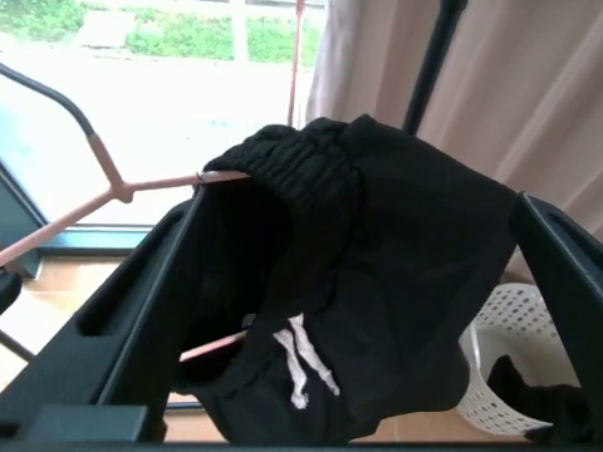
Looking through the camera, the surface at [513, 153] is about 817 millimetres away.
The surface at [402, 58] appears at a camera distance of 705 millimetres.
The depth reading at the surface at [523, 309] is 1249 millimetres.
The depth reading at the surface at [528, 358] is 1280 millimetres.
